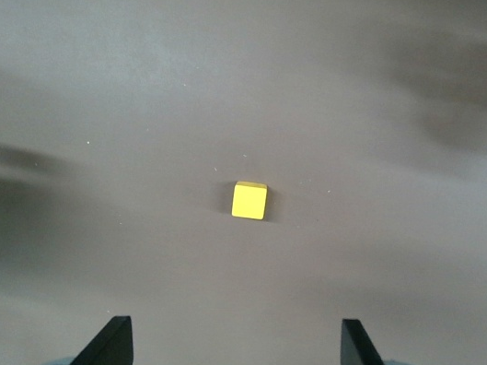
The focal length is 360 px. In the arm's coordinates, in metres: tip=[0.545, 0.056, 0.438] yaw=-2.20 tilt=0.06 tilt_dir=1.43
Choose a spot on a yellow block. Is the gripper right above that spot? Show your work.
Yellow block: pixel (249, 195)
Spot straight below the gripper: (269, 195)
Gap right in the picture ≈ -0.029 m
Gap up in the picture ≈ 0.005 m
Picture right, in the arm's axes = (cos(yaw), sin(yaw)) = (cos(-2.20), sin(-2.20)) = (-0.589, -0.808)
Picture up, in the arm's axes = (-sin(yaw), cos(yaw)) = (0.808, -0.589)
Move = gap right × picture right + gap up × picture up = -0.029 × (-0.589, -0.808) + 0.005 × (0.808, -0.589) = (0.021, 0.020) m
Target = tip + move = (0.545, 0.056) + (0.021, 0.020) = (0.566, 0.076) m
Length of the move = √(0.021² + 0.020²) = 0.029 m
Lined up (within 0.02 m)? 0.029 ≥ 0.02, so no
